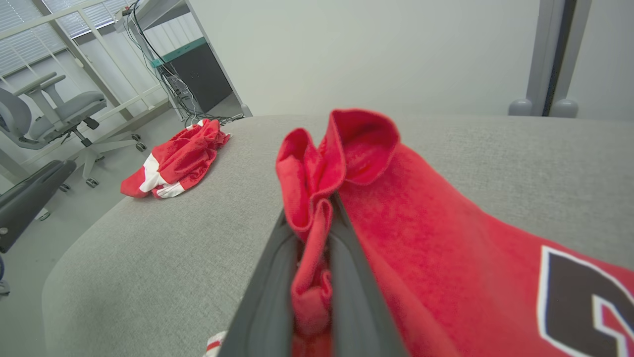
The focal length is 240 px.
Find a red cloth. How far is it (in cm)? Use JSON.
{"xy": [456, 263], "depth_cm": 13.3}
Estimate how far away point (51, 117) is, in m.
1.726
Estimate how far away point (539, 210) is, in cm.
16.7
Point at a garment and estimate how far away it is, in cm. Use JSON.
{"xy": [179, 160], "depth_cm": 36.6}
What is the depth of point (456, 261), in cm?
13.4
